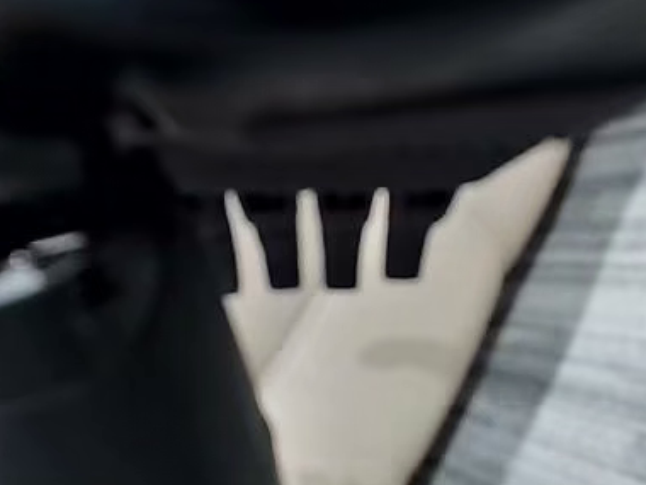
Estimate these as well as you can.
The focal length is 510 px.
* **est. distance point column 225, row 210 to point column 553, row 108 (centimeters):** 6.5
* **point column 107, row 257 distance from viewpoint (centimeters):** 6.9
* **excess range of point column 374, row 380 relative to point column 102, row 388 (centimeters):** 31.2
